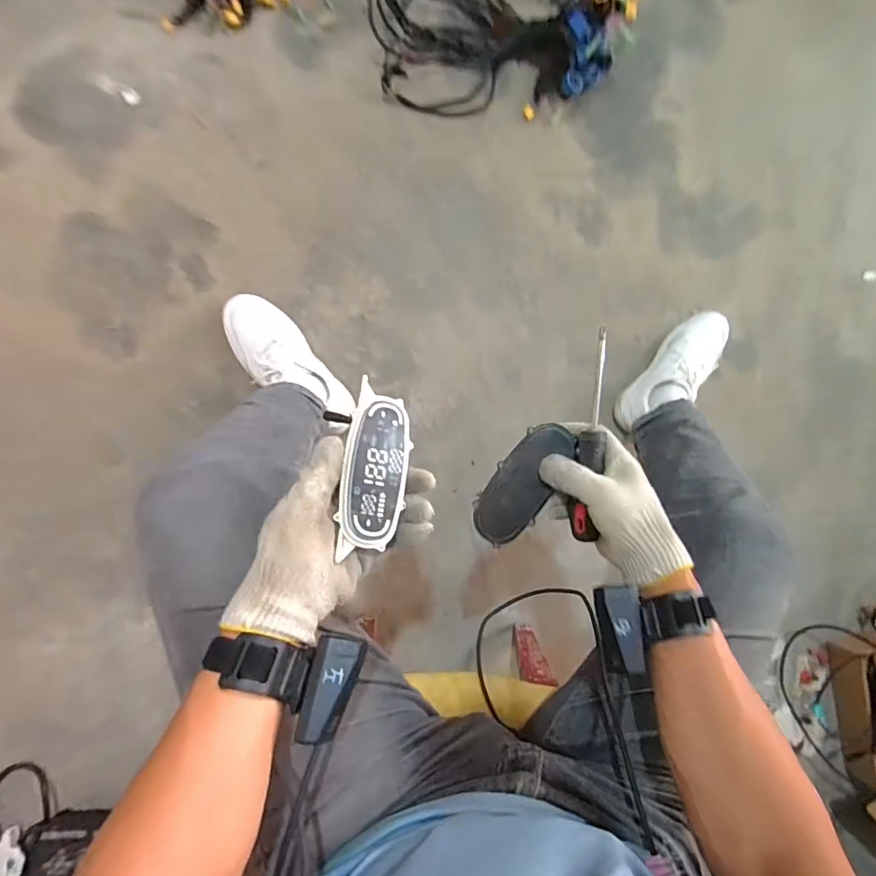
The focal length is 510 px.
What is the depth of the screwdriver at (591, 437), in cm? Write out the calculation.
Edge pixels: (601, 325), (583, 543)
Physical span parallel to the image plane ≈ 20.7 cm
Apparent span = √((601 - 583)² + (543 - 325)²) = 219 px
Distance from the camera = focal length × physical span / apparent span = 510 × 20.7 / 219 = 48.2 cm
